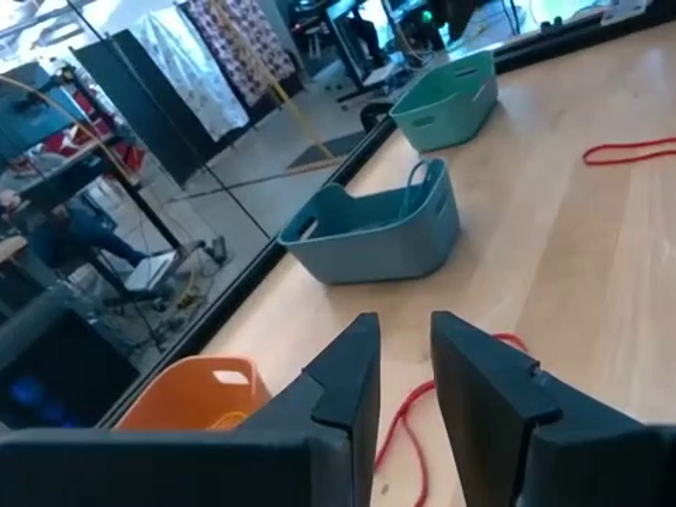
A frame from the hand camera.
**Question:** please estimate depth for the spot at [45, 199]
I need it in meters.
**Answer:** approx. 2.77 metres

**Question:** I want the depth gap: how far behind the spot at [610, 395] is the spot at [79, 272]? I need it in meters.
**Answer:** approx. 2.79 metres

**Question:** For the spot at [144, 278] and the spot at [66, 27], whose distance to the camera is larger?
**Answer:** the spot at [66, 27]

